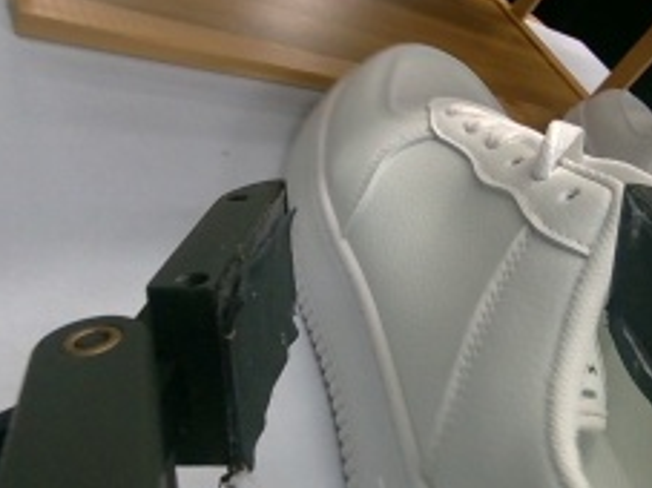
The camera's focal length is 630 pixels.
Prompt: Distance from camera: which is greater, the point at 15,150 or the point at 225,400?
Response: The point at 15,150

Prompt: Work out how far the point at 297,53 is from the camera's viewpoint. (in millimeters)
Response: 323 millimetres

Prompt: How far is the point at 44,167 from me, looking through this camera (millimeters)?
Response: 210 millimetres

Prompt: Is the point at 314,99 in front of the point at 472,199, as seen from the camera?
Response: No

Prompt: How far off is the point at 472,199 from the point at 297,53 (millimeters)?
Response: 175 millimetres

